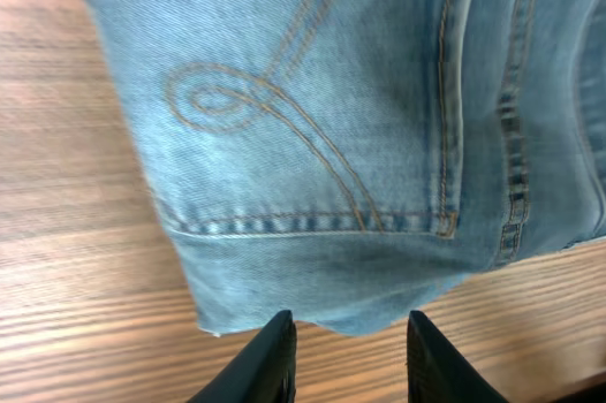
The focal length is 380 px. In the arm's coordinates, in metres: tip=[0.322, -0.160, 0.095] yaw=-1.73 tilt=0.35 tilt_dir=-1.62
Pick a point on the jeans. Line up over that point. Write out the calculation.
Jeans: at (388, 131)
Where the gripper would land: (284, 191)
Error right in the image ~ 0.054 m
Error up in the image ~ 0.025 m
Image right, in the arm's axes = (cos(yaw), sin(yaw)) = (cos(-1.73), sin(-1.73)) = (-0.159, -0.987)
Image up, in the arm's axes = (-sin(yaw), cos(yaw)) = (0.987, -0.159)
Move = error right * image right + error up * image up = 0.054 * (-0.159, -0.987) + 0.025 * (0.987, -0.159) = (0.016, -0.057) m
Target = tip + move = (0.322, -0.160) + (0.016, -0.057) = (0.338, -0.217) m
Length of the move = sqrt(0.016**2 + (-0.057)**2) = 0.059 m
Lined up to begin with (within 0.02 m)? 0.059 >= 0.02, so no
